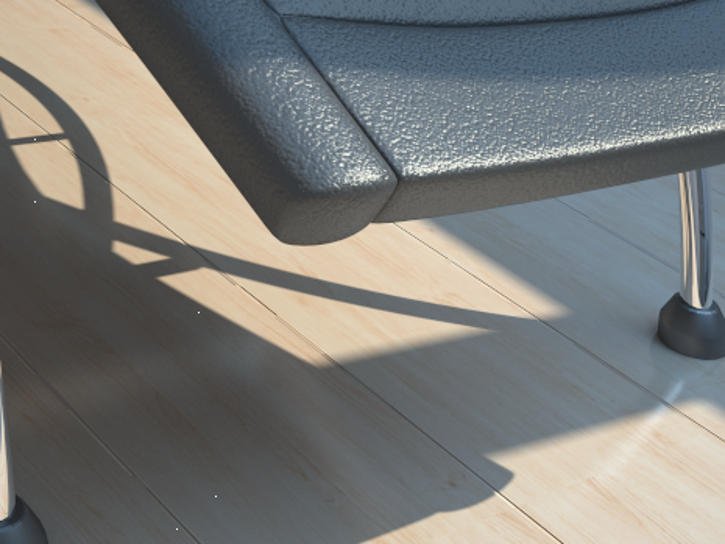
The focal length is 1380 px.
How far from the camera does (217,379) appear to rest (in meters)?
1.20

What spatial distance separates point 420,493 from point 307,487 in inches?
3.5

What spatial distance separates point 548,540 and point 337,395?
9.3 inches

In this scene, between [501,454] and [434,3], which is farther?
[501,454]

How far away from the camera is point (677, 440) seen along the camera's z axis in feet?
4.04

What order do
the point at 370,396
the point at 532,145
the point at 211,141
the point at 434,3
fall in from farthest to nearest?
the point at 370,396 → the point at 434,3 → the point at 532,145 → the point at 211,141

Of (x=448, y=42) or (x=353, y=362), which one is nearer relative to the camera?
(x=448, y=42)

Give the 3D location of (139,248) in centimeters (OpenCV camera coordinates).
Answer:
(-22, -2, 140)

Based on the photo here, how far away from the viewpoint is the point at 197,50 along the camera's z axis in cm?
77

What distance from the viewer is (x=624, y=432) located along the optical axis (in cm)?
123

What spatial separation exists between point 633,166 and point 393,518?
34cm

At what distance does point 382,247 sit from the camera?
1492 mm

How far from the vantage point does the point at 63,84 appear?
1.77 m

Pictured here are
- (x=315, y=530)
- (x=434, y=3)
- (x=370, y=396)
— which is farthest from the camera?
(x=370, y=396)

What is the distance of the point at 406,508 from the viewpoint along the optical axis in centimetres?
108

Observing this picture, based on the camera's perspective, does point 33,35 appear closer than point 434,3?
No

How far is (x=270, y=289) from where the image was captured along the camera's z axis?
4.47 feet

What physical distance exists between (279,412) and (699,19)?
0.47 metres

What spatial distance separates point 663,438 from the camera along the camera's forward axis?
48.5 inches

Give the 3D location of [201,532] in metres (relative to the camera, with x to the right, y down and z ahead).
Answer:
(-0.12, 0.19, 1.01)

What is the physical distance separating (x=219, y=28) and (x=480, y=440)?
1.72 feet

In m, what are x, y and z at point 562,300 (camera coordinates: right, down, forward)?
(0.21, 0.03, 1.45)

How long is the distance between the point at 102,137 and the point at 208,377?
20.9 inches
